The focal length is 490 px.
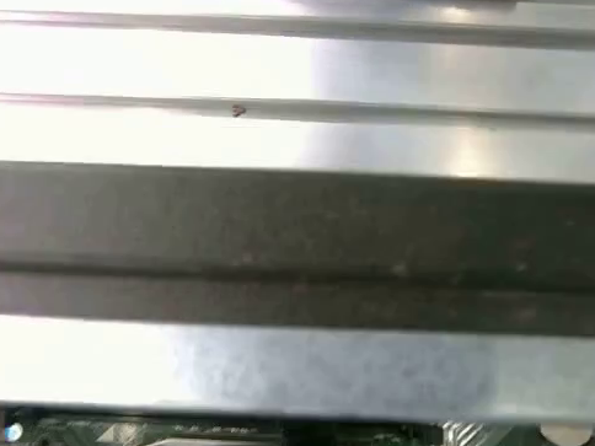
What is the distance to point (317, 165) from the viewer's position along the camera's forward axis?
0.718 feet

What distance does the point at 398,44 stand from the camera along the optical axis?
0.23 m

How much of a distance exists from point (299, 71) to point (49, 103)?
11.4 centimetres

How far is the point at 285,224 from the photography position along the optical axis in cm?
3.6

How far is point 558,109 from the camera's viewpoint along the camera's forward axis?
22.8 centimetres

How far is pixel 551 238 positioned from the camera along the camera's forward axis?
37 mm

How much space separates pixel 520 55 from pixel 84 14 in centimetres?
20.2

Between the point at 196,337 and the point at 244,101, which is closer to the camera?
the point at 196,337

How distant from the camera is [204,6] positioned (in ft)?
0.75

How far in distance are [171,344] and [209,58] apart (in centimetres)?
20.8

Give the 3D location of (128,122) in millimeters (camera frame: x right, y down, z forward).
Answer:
(-76, -45, 219)

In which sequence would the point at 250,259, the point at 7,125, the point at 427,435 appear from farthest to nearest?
the point at 7,125
the point at 427,435
the point at 250,259

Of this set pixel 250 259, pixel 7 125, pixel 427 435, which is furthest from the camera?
pixel 7 125

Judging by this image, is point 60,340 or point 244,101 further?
point 244,101

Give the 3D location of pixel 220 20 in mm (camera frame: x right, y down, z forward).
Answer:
(-35, -93, 227)

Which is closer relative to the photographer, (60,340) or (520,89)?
(60,340)

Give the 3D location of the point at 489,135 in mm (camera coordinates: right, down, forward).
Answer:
(86, -39, 225)

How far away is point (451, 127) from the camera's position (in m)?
0.23

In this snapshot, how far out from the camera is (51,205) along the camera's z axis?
3.6cm

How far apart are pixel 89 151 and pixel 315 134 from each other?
0.332ft

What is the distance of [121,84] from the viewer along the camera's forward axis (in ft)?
0.72

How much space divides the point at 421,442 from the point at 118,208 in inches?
6.87
